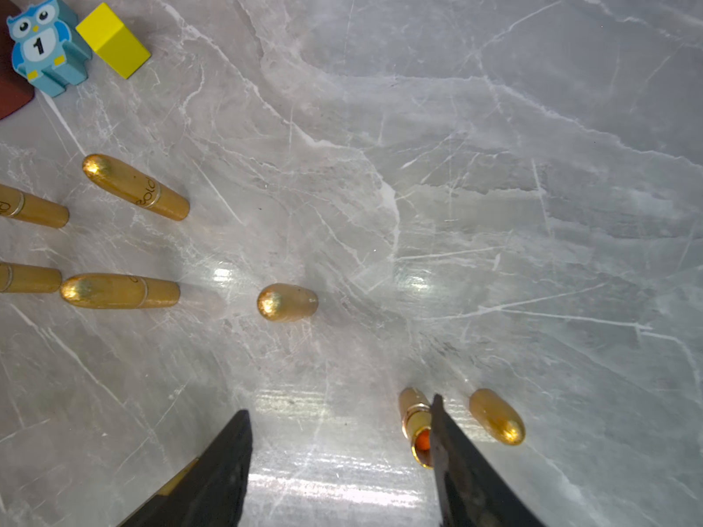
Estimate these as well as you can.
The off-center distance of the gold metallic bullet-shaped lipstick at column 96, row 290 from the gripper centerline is 12.9cm to the left.
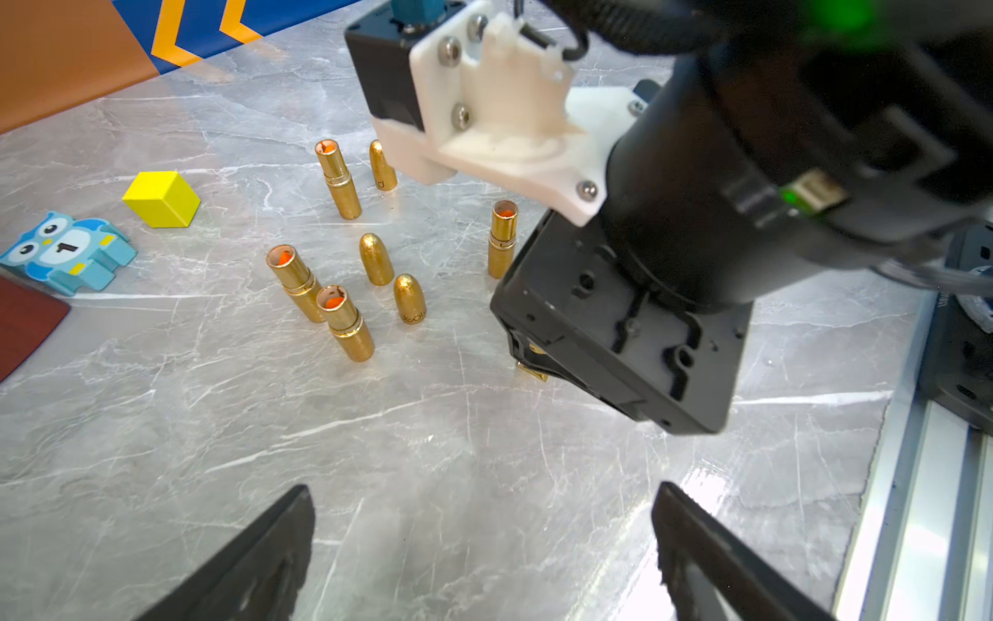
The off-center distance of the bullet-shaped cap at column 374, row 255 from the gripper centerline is 7.6cm to the left.
